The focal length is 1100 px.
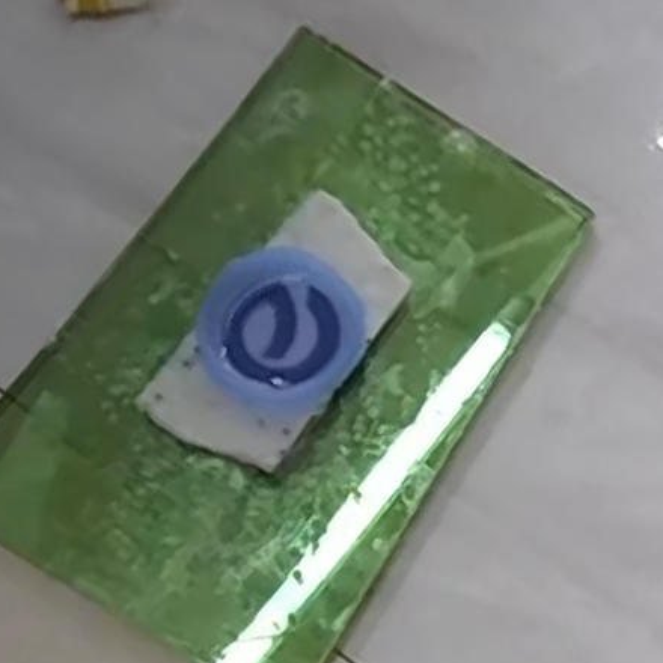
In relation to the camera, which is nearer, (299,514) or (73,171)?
(299,514)

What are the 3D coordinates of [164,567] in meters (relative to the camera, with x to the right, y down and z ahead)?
(-0.026, 0.037, 0.173)

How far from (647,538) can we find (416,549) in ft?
0.125

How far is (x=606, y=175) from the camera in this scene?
19.9cm

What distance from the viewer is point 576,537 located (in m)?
0.175

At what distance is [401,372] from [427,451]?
0.046ft

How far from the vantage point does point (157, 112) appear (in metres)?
0.211

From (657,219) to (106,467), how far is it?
10.5cm

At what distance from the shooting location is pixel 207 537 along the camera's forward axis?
0.572 feet

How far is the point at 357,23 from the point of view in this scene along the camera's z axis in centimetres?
21.4

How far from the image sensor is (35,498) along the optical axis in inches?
7.02

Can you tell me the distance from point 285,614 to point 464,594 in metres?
0.029

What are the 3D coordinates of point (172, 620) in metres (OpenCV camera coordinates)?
(-0.025, 0.045, 0.170)

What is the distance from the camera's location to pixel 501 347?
18.5 centimetres

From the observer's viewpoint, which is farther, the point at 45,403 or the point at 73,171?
the point at 73,171

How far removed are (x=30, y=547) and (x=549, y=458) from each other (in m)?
0.085

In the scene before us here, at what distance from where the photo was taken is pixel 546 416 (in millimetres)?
184

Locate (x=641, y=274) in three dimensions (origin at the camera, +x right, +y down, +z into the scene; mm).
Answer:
(54, -10, 193)

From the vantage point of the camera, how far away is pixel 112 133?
0.210m

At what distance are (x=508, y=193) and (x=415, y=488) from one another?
0.056 metres

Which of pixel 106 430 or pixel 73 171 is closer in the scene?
pixel 106 430
